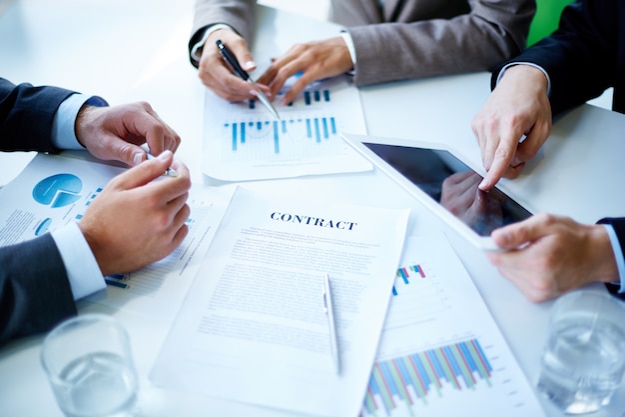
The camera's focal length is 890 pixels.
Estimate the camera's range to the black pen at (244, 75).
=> about 48.5 in
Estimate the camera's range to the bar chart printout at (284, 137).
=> about 45.9 in
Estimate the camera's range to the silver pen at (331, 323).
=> about 34.8 in
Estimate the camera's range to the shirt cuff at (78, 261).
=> about 35.8 in
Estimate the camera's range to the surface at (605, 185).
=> about 42.3 in
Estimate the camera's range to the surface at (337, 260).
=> about 37.7 in
